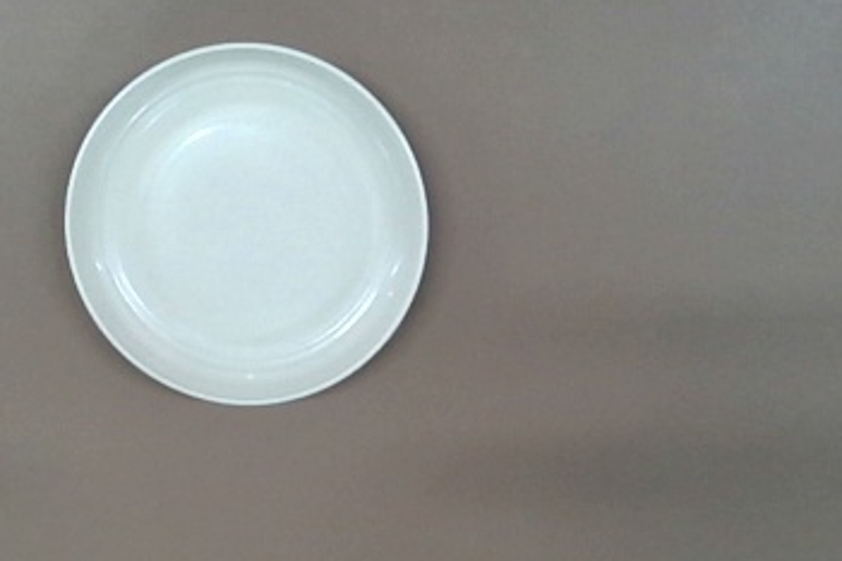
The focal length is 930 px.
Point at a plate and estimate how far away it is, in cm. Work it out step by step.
Position in the image: (248, 202)
Endpoints: (65, 224), (425, 224)
Size in the image = 425 − 65 = 360 px
Actual size ≈ 19.7 cm
Depth = focal length × actual size / size in the image = 930 × 19.7 / 360 = 50.9 cm
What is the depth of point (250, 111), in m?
0.507
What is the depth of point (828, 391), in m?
0.554
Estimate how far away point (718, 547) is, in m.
0.581
